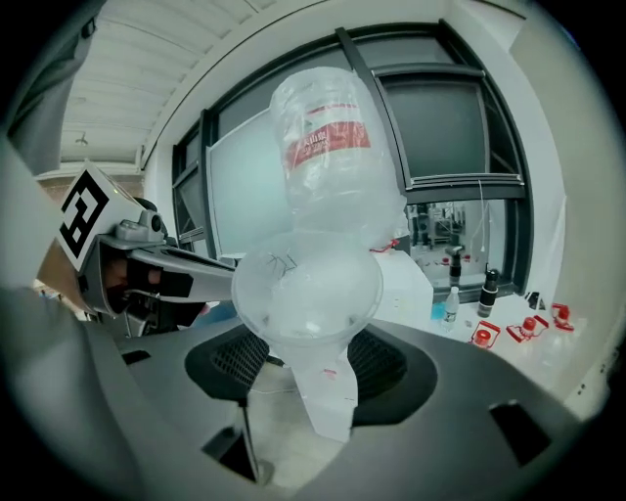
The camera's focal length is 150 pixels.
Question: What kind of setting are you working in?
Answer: I'm indoors, in a room with pale walls and a large dark-framed window.

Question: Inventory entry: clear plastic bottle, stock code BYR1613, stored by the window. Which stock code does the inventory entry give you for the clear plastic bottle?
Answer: The stock code is BYR1613.

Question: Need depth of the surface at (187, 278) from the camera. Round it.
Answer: around 9 centimetres

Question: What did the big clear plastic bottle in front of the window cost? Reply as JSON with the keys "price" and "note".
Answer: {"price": null, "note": "The price can't be told from the photo."}

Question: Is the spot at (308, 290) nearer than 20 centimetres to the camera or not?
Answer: yes

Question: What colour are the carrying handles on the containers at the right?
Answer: They are red.

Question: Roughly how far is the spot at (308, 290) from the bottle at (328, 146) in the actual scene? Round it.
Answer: around 25 centimetres

